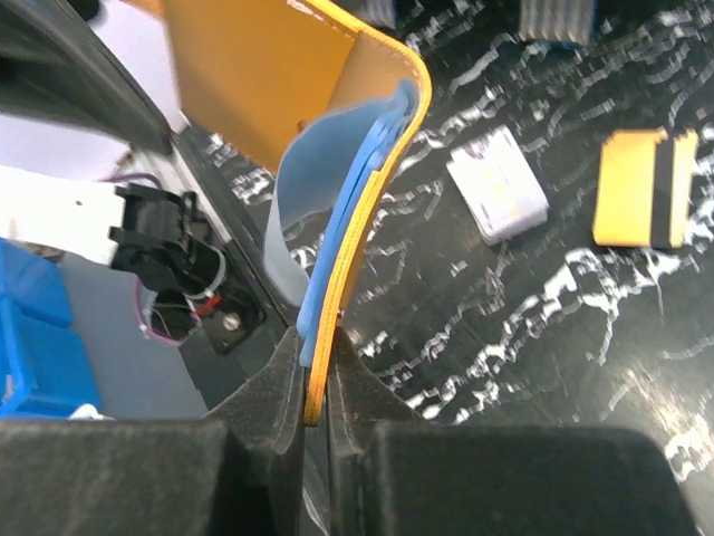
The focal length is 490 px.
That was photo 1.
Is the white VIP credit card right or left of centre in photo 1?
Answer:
Right
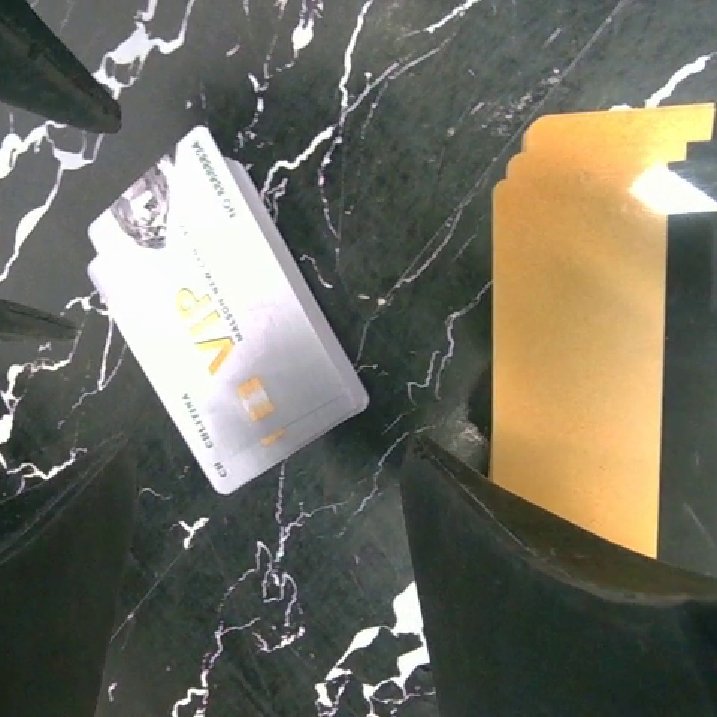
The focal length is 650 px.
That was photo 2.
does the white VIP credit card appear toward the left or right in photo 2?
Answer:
Left
